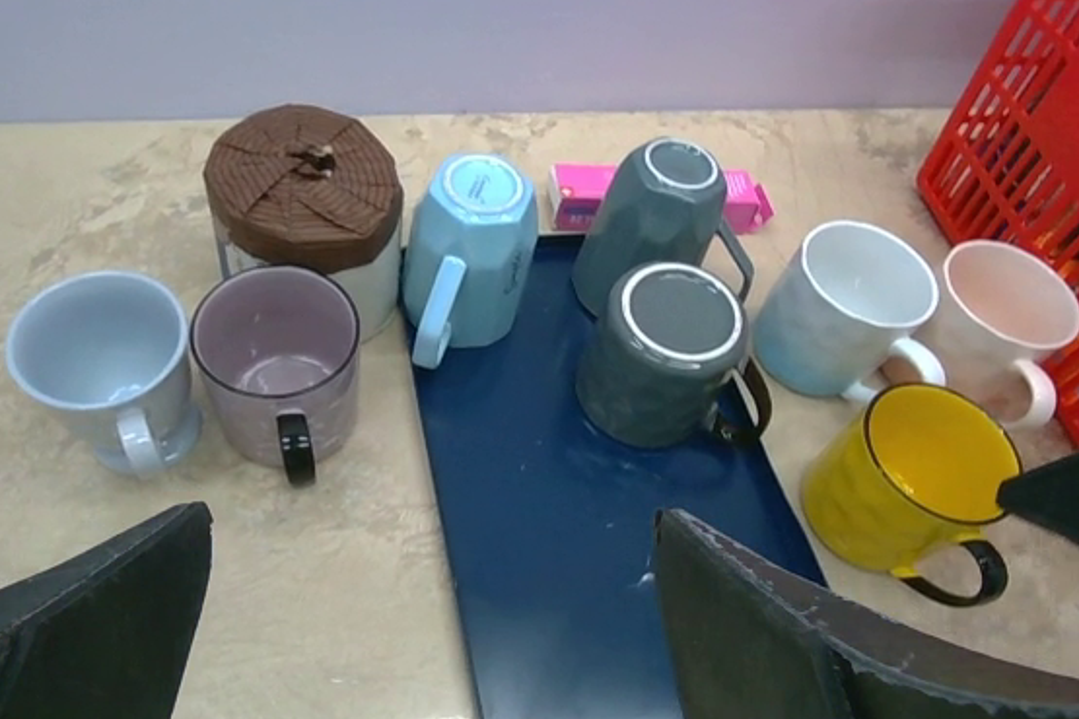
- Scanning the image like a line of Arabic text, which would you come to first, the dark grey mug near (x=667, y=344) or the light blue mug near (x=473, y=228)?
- The dark grey mug
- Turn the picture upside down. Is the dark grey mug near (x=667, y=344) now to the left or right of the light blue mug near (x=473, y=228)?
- Left
